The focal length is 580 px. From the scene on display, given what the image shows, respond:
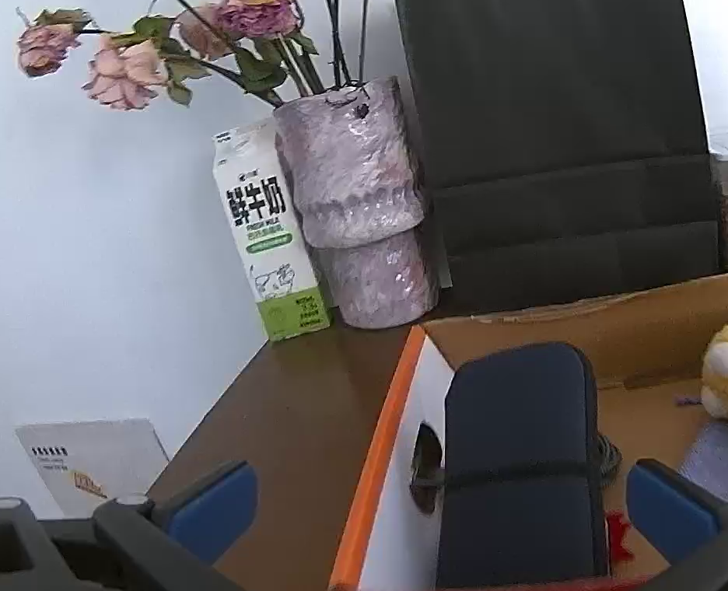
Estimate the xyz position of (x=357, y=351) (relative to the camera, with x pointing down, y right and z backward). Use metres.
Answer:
(0.055, -0.007, -0.564)

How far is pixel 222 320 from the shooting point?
793 mm

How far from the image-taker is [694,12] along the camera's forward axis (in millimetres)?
482

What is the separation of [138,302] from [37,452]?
54.5 centimetres

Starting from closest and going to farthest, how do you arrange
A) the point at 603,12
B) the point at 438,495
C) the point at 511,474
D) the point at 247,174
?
the point at 511,474
the point at 438,495
the point at 603,12
the point at 247,174

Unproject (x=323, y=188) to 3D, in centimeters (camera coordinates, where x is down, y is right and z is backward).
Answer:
(-10.0, -4.0, -54.2)

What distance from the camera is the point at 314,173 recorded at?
542 millimetres

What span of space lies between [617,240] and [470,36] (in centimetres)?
22.8

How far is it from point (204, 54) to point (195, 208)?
0.230 meters

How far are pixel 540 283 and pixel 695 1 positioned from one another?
0.350 meters

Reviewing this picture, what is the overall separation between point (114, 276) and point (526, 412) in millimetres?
734

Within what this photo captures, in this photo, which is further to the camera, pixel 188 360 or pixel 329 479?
pixel 188 360

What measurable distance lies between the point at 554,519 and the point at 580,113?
375 mm

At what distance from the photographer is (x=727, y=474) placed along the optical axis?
0.837 feet

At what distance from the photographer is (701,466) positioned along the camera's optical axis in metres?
0.268

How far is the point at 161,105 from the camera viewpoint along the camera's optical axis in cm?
69.4

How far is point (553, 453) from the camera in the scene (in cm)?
22.8

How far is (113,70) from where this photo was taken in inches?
17.24

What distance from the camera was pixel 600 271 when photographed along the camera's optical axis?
0.506 metres

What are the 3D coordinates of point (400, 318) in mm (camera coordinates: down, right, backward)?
(23, 38, -593)

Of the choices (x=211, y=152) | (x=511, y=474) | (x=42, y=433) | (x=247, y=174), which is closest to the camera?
(x=511, y=474)

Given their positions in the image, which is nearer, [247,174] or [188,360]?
[247,174]

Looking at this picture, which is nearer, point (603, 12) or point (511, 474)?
point (511, 474)
